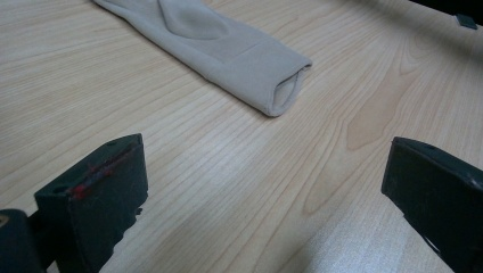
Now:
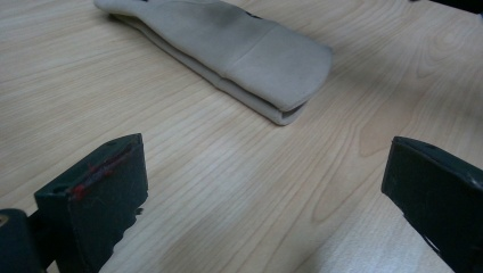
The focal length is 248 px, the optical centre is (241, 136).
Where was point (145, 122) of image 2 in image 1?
[132, 114]
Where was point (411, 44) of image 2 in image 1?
[394, 42]
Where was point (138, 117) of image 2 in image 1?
[125, 110]
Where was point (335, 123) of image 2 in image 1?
[323, 117]
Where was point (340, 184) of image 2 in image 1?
[329, 177]
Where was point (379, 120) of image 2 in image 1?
[365, 114]
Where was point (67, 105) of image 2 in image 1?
[48, 96]
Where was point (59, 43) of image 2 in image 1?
[36, 31]
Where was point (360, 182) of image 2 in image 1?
[348, 175]
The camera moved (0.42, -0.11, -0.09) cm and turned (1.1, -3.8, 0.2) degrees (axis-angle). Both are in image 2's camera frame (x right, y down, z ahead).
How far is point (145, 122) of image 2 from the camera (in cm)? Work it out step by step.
Match in image 1: (132, 114)
Lens distortion: small
With the camera's turn undone = (132, 114) rotated by (-1.1, 3.8, -0.2) degrees = (151, 120)
Parallax in x = 151 - 145 = 6 px, too small to triangulate
Depth ≈ 16.1 cm
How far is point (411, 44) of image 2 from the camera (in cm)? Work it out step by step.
Match in image 1: (394, 42)
Lens distortion: small
With the camera's turn undone = (394, 42) rotated by (-1.1, 3.8, -0.2) degrees = (416, 43)
Parallax in x = 416 - 411 = 5 px, too small to triangulate
Depth ≈ 26.6 cm
